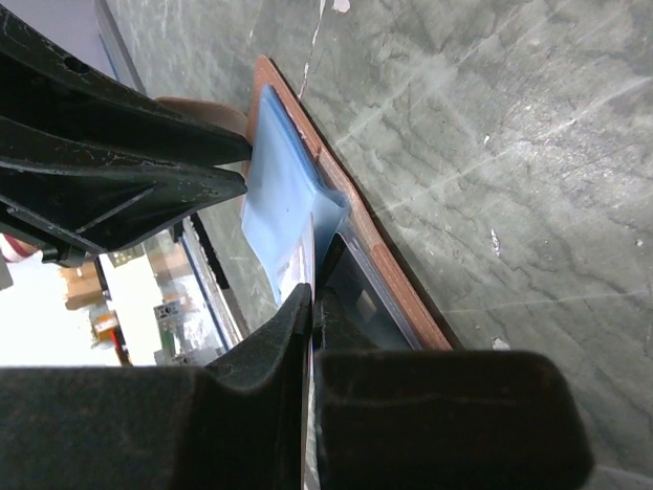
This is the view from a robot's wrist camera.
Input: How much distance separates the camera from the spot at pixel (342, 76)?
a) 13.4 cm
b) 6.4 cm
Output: a
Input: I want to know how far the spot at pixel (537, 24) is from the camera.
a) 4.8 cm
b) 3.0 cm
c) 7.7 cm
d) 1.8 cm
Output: c
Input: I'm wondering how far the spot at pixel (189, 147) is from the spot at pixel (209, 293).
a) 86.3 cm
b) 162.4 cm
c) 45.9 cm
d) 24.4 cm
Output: d
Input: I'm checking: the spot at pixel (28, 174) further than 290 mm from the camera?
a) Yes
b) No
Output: b
